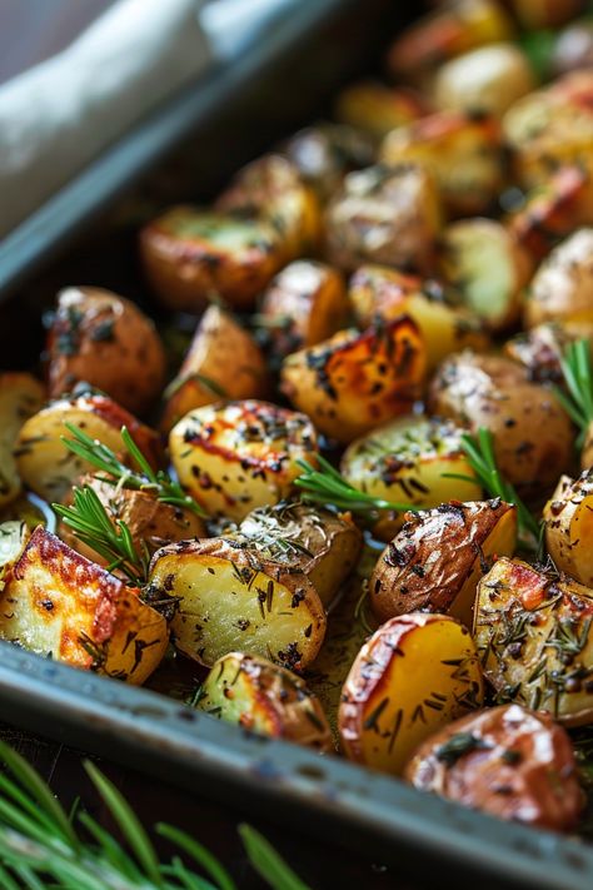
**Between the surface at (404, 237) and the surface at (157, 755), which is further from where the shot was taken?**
The farther one is the surface at (404, 237).

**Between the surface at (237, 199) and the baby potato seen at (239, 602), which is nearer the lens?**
That would be the baby potato seen at (239, 602).

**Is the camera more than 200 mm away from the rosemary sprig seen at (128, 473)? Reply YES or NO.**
YES.

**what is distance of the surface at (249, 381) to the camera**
Roughly 485 mm from the viewpoint.

